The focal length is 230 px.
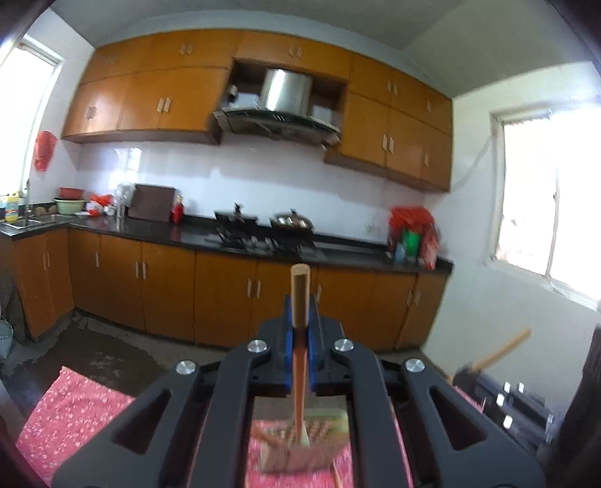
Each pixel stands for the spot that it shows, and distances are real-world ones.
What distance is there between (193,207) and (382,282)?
158.4 cm

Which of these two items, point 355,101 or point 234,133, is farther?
point 234,133

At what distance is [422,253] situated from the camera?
6.048ft

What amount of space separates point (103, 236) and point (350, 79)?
6.953 ft

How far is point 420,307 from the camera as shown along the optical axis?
1.64 metres

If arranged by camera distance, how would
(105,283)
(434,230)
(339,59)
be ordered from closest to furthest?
(105,283), (339,59), (434,230)

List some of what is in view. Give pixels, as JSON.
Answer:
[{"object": "wooden chopstick", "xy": [299, 338]}, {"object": "blurred perforated utensil holder", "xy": [301, 447]}]

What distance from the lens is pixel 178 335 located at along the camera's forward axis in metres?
1.36

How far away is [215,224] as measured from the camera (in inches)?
70.67

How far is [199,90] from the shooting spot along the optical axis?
1.25m

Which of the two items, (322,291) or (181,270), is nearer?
(181,270)

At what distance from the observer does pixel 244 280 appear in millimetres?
1360

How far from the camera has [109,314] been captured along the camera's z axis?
123.6 centimetres

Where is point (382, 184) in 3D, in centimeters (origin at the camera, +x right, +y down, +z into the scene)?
(77.4, -56.5, 200.4)

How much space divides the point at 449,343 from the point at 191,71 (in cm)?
292.7

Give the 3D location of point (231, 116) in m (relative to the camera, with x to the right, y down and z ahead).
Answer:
(-0.440, -0.842, 1.295)

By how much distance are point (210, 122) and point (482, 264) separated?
7.251 ft

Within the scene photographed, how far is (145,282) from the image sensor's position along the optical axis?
1249 mm
